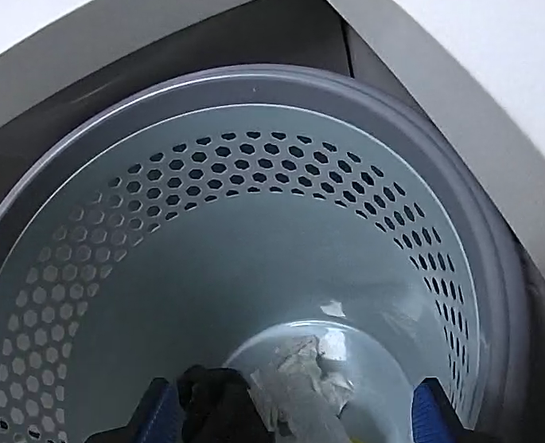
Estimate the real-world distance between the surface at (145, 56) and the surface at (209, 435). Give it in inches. I'd say 11.0 in.
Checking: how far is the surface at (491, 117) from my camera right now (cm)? I'd estimate 11.0 cm.
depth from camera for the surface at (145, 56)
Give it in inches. 9.2 in, roughly.
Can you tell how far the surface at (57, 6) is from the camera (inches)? Roughly 8.0 in.
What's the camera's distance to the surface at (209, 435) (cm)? It's 35.5 cm away.
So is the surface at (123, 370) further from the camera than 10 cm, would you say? yes
